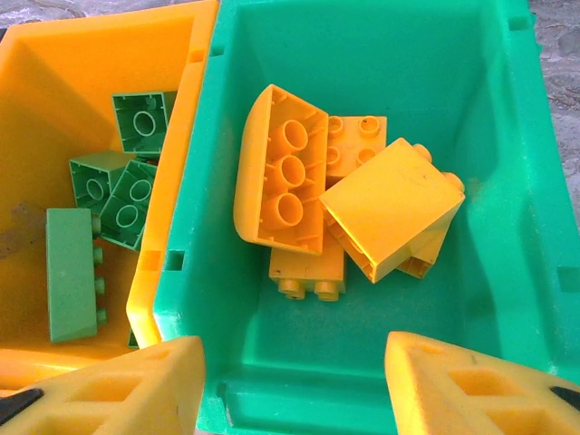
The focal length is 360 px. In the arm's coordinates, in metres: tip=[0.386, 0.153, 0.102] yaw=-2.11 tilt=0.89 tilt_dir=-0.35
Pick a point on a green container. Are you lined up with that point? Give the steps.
Green container: pixel (449, 67)
Spot straight below the gripper: (333, 362)
Error right in the image ~ 0.068 m
Error up in the image ~ 0.124 m
Image right, in the arm's axes = (cos(yaw), sin(yaw)) = (cos(-2.11), sin(-2.11)) = (-0.513, -0.858)
Image up, in the arm's axes = (-sin(yaw), cos(yaw)) = (0.858, -0.513)
Move = error right * image right + error up * image up = 0.068 * (-0.513, -0.858) + 0.124 * (0.858, -0.513) = (0.072, -0.122) m
New position = tip + move = (0.386, 0.153) + (0.072, -0.122) = (0.458, 0.031) m
Distance to move = sqrt(0.072**2 + (-0.122)**2) = 0.142 m
Lined up (within 0.02 m)? 0.142 >= 0.02, so no
